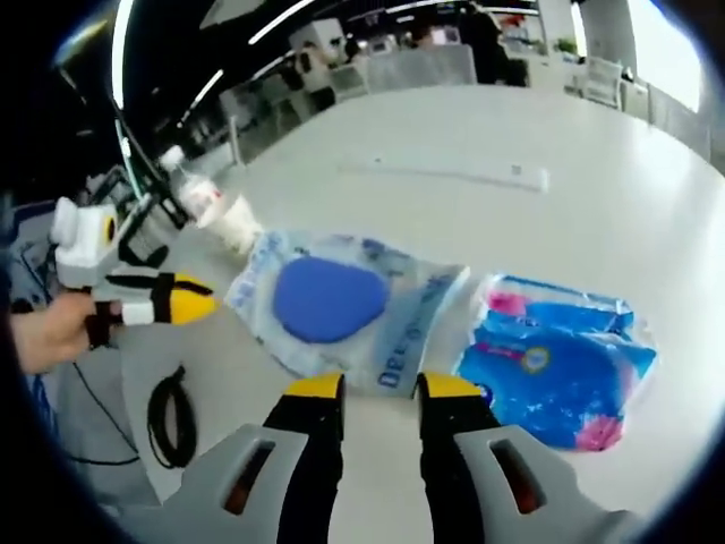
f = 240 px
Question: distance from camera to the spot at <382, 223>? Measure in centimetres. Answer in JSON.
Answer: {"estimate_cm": 24.2}

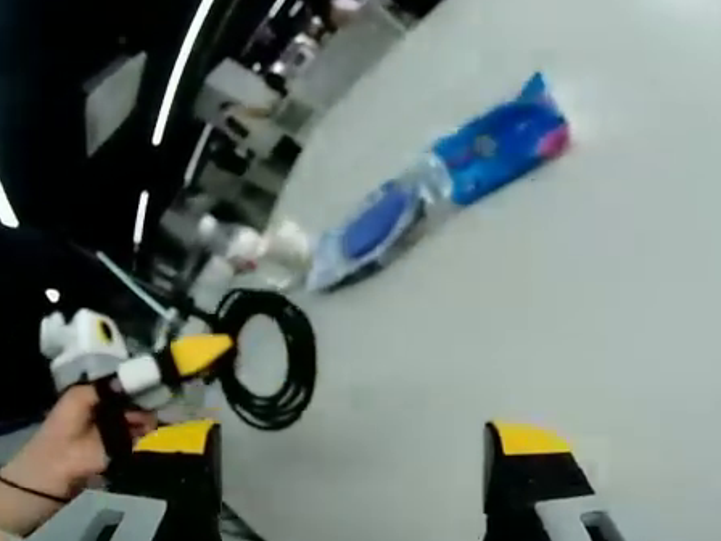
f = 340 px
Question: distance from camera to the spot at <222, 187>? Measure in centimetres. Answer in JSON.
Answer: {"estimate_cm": 440.3}

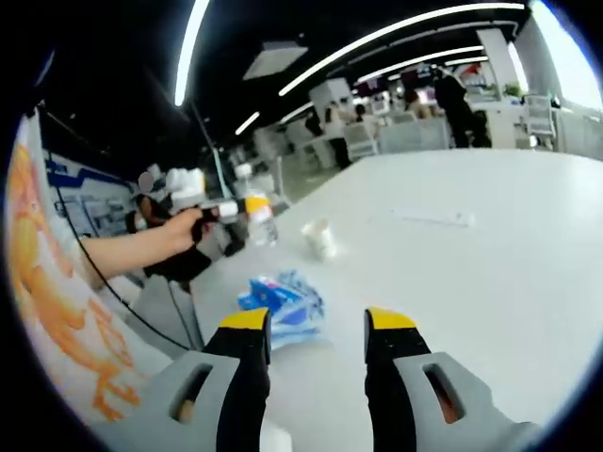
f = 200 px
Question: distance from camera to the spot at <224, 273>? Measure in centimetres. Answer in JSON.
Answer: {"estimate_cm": 61.6}

